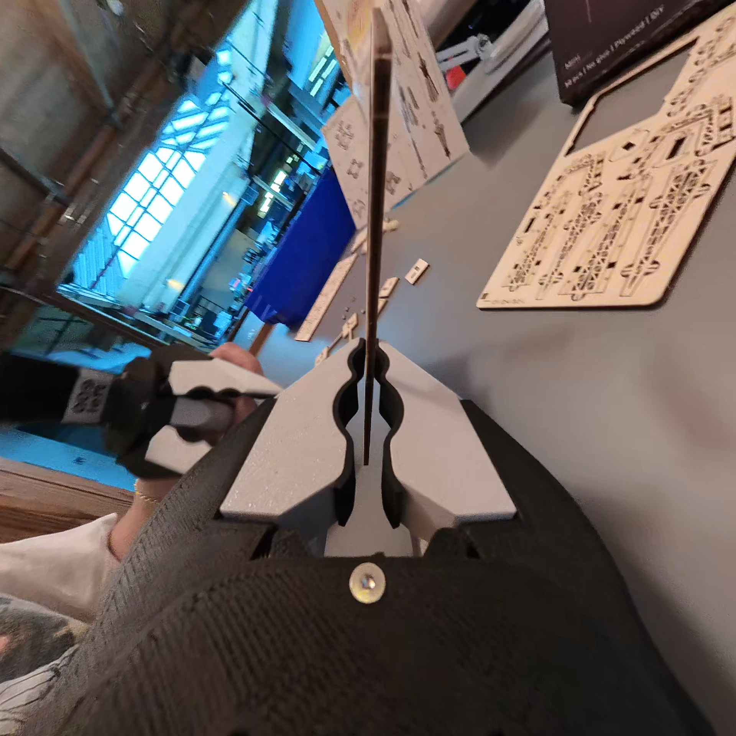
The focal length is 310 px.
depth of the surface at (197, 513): 6.3 cm.
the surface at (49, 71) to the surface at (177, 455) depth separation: 296.6 cm.
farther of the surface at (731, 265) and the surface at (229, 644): The surface at (731, 265).
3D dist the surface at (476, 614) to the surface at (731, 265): 13.3 cm.
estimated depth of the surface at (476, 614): 4.6 cm.
